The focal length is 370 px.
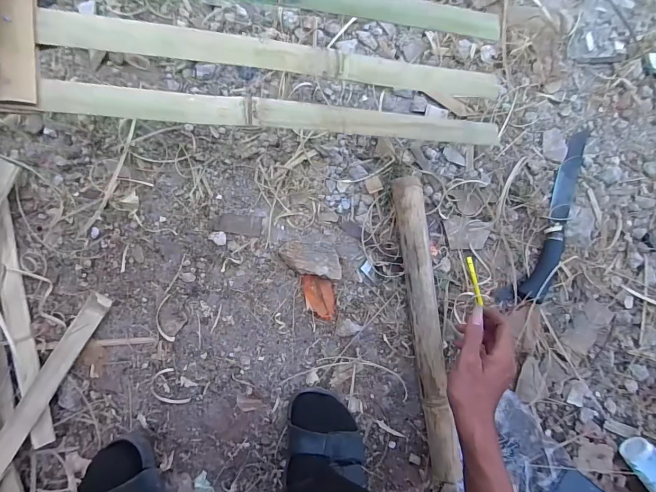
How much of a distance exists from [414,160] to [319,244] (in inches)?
7.76

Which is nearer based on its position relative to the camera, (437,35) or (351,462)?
(351,462)

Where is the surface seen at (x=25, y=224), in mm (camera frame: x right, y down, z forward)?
(-412, -29, 510)

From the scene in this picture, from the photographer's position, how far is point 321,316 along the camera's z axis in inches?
20.62

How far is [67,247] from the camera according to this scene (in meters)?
0.513

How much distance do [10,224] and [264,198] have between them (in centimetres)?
33.8

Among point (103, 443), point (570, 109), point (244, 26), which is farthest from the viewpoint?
point (570, 109)

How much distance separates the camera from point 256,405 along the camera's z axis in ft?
1.728

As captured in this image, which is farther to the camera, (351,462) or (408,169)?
(408,169)

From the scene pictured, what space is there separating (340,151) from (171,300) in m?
0.329

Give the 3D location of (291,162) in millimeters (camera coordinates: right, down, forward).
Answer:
(-54, -123, 546)

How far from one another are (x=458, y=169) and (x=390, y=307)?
0.781 ft

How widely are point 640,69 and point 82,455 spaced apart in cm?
102.5

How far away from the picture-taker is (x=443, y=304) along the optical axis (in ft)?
1.842

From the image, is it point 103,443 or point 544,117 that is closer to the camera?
point 103,443

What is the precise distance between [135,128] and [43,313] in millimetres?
279

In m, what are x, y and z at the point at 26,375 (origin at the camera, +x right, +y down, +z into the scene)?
(-0.386, 0.166, 0.480)

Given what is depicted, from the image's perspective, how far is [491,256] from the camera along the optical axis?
576 mm

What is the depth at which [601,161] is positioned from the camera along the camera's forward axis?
606mm

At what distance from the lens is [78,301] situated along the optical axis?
515 mm

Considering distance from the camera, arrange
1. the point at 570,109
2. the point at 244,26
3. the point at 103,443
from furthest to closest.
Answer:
the point at 570,109 → the point at 244,26 → the point at 103,443

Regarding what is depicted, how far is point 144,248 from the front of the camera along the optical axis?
0.524m

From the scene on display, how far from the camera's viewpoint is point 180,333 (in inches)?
20.49
